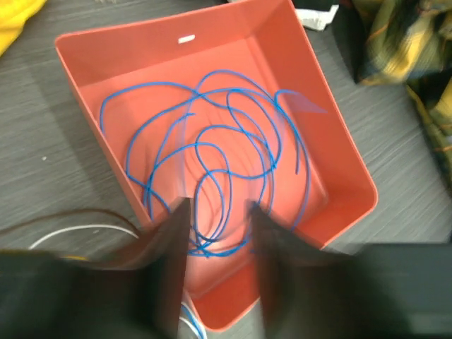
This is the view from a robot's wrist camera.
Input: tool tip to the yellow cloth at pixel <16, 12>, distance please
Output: 180 mm.
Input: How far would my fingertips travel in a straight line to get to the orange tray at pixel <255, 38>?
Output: 201 mm.
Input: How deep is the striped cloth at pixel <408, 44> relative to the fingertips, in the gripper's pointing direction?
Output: 189 mm.
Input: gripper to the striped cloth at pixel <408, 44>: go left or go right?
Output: Right.
